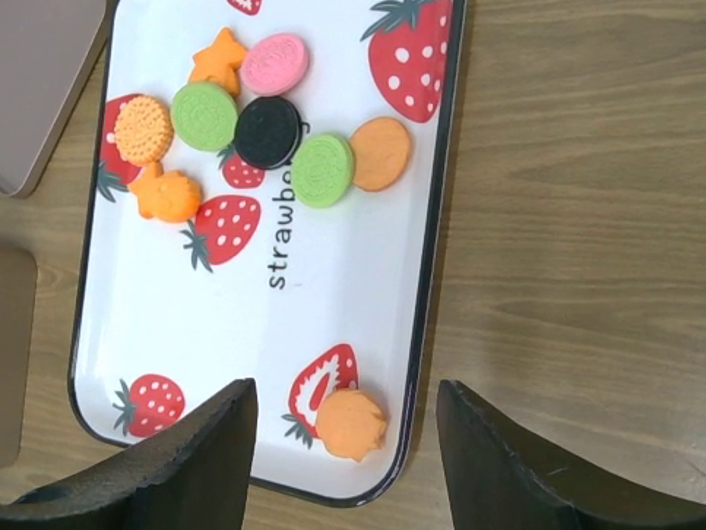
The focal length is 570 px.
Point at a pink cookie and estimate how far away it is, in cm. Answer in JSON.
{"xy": [275, 63], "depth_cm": 35.6}
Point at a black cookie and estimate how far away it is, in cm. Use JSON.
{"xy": [269, 132], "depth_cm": 35.7}
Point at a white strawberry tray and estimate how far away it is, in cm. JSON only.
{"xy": [282, 293], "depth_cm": 36.2}
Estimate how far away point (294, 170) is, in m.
0.349
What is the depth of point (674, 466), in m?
0.273
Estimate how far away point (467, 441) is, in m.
0.121
